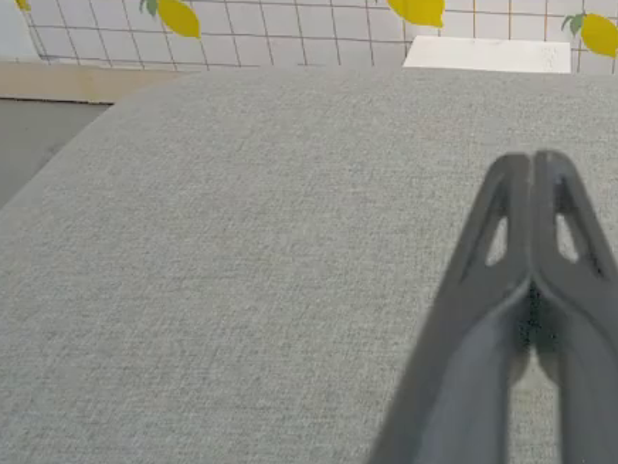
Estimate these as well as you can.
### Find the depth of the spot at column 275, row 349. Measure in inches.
11.2 inches.

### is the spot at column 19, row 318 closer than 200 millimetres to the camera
No.

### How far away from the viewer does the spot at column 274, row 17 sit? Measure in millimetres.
About 1006 millimetres.

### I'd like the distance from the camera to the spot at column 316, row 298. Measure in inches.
About 11.8 inches from the camera.

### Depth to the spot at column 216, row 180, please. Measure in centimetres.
Around 38.6 centimetres.

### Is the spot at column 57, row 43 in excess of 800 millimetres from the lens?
Yes.

